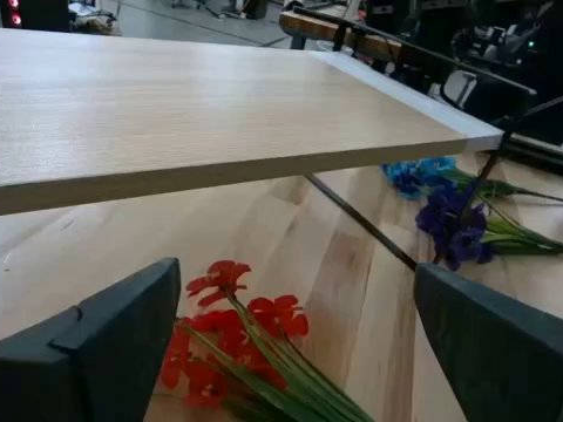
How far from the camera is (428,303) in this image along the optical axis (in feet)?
0.33

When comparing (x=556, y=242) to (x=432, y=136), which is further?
(x=556, y=242)

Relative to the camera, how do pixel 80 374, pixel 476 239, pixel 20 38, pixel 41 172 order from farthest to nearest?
1. pixel 476 239
2. pixel 20 38
3. pixel 41 172
4. pixel 80 374

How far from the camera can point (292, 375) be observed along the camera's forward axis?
0.715 feet

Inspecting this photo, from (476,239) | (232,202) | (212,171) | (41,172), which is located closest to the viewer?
(41,172)

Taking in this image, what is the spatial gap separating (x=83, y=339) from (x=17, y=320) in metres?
0.23

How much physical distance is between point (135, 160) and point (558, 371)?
13.7 cm

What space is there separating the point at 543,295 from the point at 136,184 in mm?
404

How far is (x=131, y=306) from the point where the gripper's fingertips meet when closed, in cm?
5.0

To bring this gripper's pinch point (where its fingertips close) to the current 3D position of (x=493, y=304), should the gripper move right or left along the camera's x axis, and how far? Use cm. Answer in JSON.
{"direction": "right", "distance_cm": 3.8}

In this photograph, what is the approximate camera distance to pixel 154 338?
0.286 ft

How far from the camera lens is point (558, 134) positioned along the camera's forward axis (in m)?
0.70

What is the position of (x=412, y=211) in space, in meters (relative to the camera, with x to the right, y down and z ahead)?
(0.156, 0.001, 0.459)

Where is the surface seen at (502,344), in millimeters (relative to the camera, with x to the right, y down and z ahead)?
(43, 26, 75)

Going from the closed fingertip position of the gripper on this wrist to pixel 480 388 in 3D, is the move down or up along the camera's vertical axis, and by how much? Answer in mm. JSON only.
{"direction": "down", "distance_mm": 18}

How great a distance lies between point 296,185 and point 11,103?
12.90 inches

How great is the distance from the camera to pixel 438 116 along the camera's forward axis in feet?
0.92

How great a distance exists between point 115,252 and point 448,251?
314mm

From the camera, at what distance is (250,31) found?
10.827ft

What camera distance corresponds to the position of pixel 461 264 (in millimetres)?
392

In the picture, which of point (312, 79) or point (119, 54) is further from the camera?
point (312, 79)

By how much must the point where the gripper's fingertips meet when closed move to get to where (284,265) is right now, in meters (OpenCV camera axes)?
(-0.004, 0.028, 0.226)

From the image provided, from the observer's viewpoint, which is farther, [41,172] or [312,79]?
[312,79]

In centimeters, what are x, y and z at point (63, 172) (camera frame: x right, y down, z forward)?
(-7.4, -1.3, 12.6)

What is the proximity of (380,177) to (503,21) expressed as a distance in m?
0.24

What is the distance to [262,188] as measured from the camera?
1.425 feet

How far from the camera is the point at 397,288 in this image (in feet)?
1.12
